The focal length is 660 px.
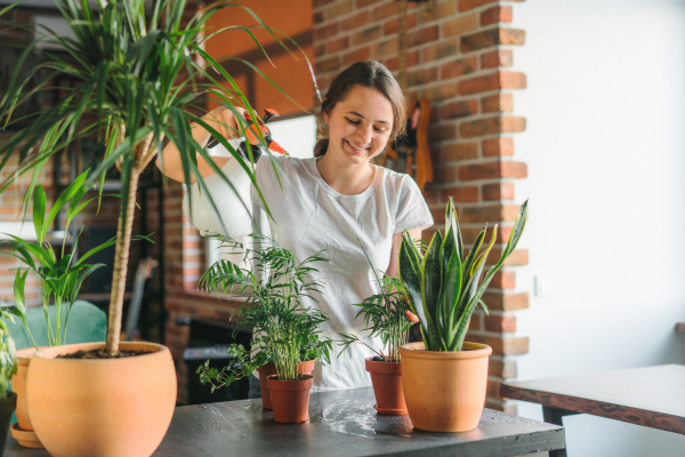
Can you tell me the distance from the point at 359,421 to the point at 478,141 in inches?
55.6

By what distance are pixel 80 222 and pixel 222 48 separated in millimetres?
1995

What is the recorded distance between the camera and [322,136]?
1892mm

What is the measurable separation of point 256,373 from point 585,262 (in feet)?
4.83

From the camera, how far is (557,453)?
51.7 inches

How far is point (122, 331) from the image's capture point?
5027mm

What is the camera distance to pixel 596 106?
2.47 metres

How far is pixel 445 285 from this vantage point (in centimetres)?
111

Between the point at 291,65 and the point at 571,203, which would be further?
the point at 291,65

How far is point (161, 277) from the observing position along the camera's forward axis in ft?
15.6

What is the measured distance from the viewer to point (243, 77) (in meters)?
4.22

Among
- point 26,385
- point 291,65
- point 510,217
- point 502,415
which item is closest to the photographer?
point 26,385

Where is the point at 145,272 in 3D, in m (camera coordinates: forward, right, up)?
(4.61, -1.37, -0.30)

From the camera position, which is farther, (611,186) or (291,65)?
(291,65)

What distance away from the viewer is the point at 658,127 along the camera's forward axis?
263 cm

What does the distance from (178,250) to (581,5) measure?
3082mm

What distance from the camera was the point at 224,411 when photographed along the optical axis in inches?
48.5

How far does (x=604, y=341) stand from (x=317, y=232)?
1435 millimetres

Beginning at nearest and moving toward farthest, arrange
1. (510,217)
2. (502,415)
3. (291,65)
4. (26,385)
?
(26,385), (502,415), (510,217), (291,65)

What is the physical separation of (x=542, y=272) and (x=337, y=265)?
1.06 metres

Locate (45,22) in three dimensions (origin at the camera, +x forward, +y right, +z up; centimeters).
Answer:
(480, -215, 149)

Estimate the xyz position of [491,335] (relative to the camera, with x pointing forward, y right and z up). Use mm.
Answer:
(2297, 516, -369)
